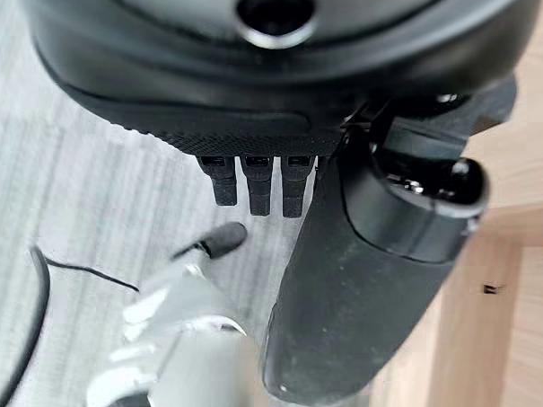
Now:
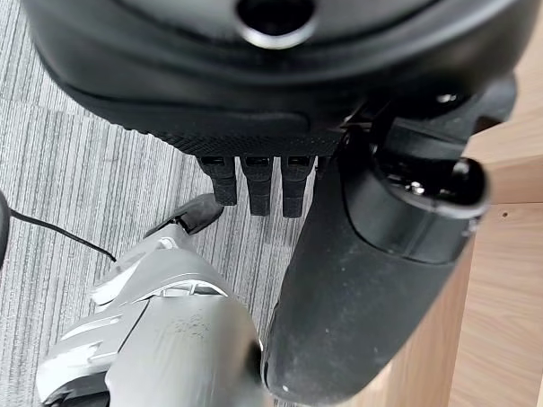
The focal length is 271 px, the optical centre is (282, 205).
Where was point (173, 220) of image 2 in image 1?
[198, 245]
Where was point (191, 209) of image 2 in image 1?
[215, 236]
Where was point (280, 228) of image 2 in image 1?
hidden
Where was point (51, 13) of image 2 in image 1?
on the gripper
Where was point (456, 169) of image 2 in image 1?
on the gripper
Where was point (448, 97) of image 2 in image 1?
on the gripper
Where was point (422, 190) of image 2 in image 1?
on the gripper
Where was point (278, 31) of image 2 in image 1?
on the gripper
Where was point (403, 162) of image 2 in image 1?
on the gripper
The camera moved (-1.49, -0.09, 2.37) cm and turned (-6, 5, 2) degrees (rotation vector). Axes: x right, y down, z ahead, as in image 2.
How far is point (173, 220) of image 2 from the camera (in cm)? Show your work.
Same point in image 1: (198, 245)
Lens distortion: small
Without the rotation = (198, 245) rotated by (6, -5, -2) degrees = (173, 220)
Parallax in x = 173 − 173 = 0 px, too small to triangulate
Depth ≈ 56.8 cm
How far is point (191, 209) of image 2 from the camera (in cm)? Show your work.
Same point in image 1: (215, 236)
Lens distortion: small
Without the rotation = (215, 236) rotated by (6, -5, -2) degrees = (191, 211)
Parallax in y = 211 − 209 = 2 px, too small to triangulate
Depth ≈ 58.0 cm
